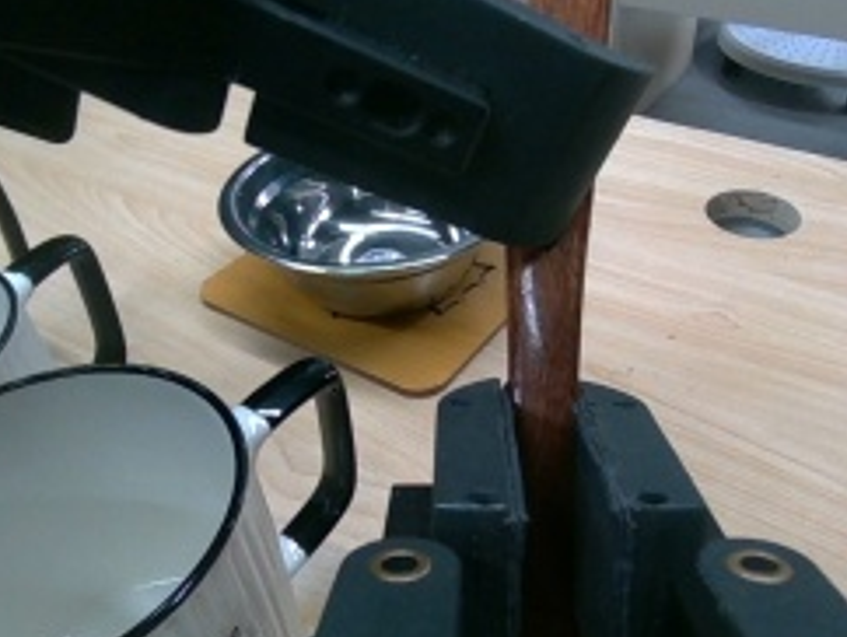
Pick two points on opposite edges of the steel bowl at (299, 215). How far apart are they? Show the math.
Actual size ≈ 10.9 cm
Edges: (222, 202), (454, 291)
Size in pixels = √((454 − 222)² + (291 − 202)²) = 248 px
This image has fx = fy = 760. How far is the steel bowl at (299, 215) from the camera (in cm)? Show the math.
Depth = focal length × actual size / size in pixels = 760 × 10.9 / 248 = 33.4 cm
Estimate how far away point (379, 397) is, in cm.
31.4
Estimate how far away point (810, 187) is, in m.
0.43
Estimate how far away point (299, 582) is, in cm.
25.2
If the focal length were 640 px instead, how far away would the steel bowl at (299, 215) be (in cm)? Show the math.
Depth = focal length × actual size / size in pixels = 640 × 10.9 / 248 = 28.1 cm
